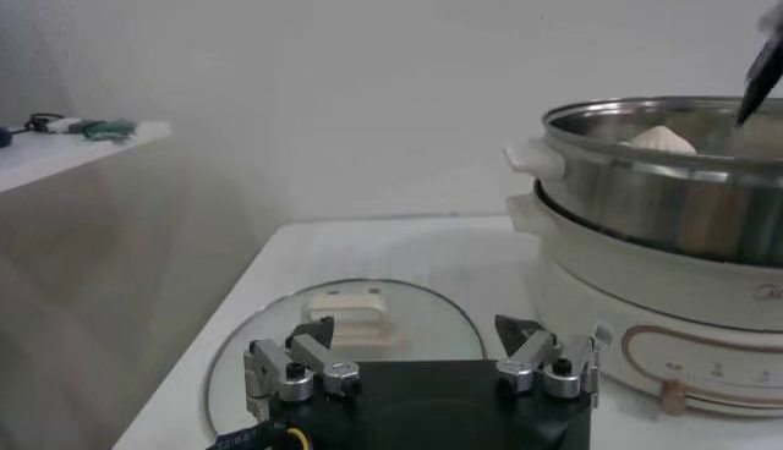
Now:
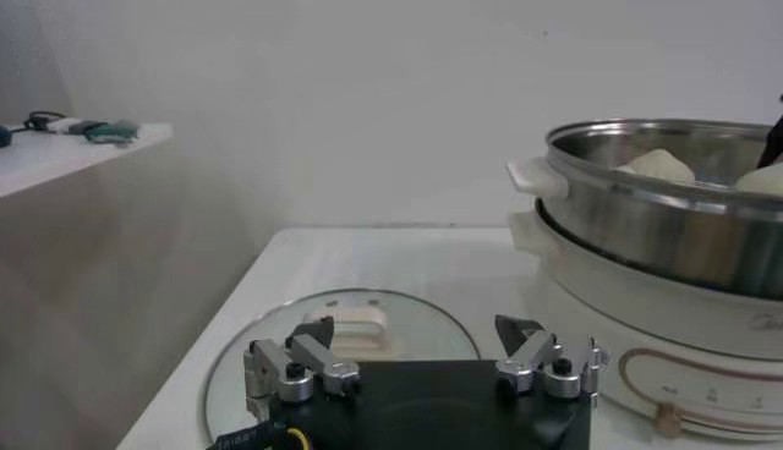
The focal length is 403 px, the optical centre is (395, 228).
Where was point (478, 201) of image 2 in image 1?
[479, 189]
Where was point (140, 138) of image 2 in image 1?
[137, 135]
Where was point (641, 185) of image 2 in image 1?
[640, 157]
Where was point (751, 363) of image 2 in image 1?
[757, 336]
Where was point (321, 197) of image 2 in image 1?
[321, 190]
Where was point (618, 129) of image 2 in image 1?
[617, 108]
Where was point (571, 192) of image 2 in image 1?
[569, 169]
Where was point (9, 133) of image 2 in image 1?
[9, 134]
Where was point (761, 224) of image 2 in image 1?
[763, 190]
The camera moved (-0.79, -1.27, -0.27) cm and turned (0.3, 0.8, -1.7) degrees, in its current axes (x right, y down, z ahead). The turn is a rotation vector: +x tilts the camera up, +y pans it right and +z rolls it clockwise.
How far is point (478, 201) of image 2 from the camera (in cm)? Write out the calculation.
Same point in image 1: (479, 189)
Lens distortion: small
Corrected for the turn = (479, 189) rotated by (-0.3, -0.8, 1.7) degrees = (474, 194)
Shift in y = 194 - 201 = -7 px, too small to triangulate
Estimated depth ≈ 72.1 cm
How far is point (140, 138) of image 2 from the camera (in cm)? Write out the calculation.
Same point in image 1: (137, 135)
Lens distortion: small
Corrected for the turn = (137, 135) rotated by (-0.3, -0.8, 1.7) degrees = (132, 129)
Shift in y = 129 - 138 = -9 px, too small to triangulate
Estimated depth ≈ 51.3 cm
